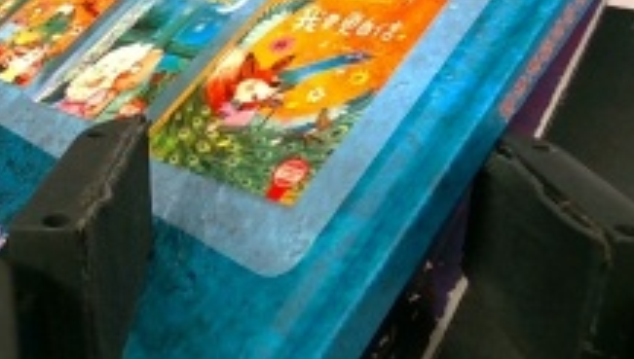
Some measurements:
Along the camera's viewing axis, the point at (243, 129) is 11.1 centimetres out.
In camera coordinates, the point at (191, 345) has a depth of 8.6 centimetres.
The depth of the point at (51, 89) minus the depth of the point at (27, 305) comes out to 9.4 centimetres.
